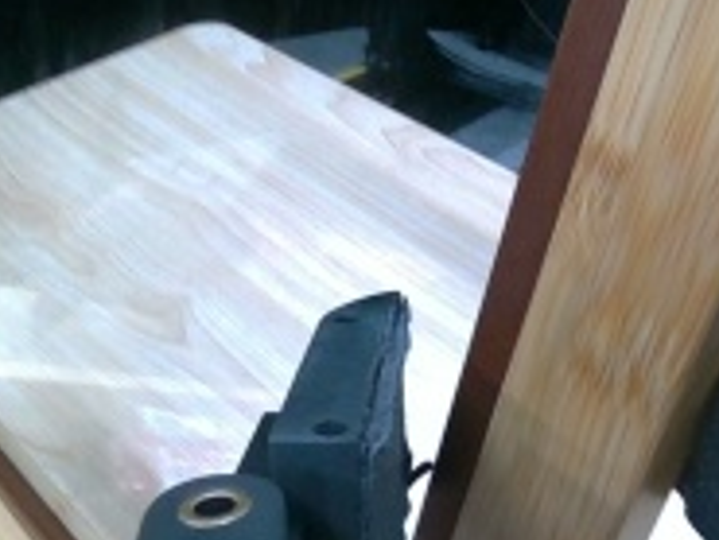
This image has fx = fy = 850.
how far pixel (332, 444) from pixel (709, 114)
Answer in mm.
approx. 41mm
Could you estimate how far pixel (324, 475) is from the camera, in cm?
approx. 7.2cm
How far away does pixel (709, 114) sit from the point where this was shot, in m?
approx. 0.063m
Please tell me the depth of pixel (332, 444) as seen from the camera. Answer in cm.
approx. 7.2cm
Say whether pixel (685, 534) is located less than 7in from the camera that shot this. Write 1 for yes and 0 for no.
0
